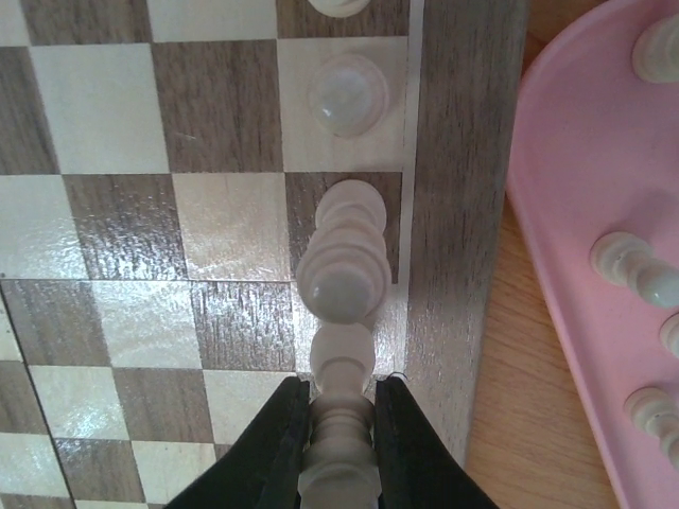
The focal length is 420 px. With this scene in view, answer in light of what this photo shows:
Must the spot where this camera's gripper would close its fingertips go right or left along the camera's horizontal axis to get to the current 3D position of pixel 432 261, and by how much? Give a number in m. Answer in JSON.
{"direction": "right", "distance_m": 0.024}

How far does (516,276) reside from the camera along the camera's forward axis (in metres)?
0.138

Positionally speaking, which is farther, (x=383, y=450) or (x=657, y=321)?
(x=657, y=321)

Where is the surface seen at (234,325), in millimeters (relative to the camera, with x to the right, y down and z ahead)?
(-31, 21, 123)

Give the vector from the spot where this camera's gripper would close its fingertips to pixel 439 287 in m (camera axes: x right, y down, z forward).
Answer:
(0.026, -0.024, 0.019)

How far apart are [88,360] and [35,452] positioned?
0.050 meters

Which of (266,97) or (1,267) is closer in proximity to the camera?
(266,97)

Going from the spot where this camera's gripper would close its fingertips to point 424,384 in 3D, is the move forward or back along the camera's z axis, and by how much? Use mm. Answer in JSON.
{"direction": "forward", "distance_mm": 31}

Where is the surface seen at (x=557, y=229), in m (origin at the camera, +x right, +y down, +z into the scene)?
(0.067, -0.008, 0.128)

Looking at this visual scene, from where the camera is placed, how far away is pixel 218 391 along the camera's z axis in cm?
13.2

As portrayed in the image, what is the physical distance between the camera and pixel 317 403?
83 millimetres

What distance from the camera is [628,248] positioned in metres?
0.121

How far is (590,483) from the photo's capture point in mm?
168

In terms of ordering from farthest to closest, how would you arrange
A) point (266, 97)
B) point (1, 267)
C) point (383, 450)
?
point (1, 267) > point (266, 97) > point (383, 450)

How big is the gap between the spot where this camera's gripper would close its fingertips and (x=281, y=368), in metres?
0.038

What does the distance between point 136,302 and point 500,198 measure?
0.106 meters

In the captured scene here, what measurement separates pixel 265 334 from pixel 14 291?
3.01 inches

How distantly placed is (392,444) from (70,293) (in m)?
0.108

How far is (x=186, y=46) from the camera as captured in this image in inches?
3.78

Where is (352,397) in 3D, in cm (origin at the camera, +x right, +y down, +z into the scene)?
(0.3, 2.9, 8.4)

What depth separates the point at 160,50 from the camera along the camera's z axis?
97 millimetres

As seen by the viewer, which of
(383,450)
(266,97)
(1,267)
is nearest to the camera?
(383,450)

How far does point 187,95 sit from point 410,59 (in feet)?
0.176

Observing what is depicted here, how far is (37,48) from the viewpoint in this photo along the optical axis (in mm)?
98

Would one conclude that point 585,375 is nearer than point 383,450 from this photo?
No

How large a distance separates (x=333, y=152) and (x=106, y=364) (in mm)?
98

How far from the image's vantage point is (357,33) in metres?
0.093
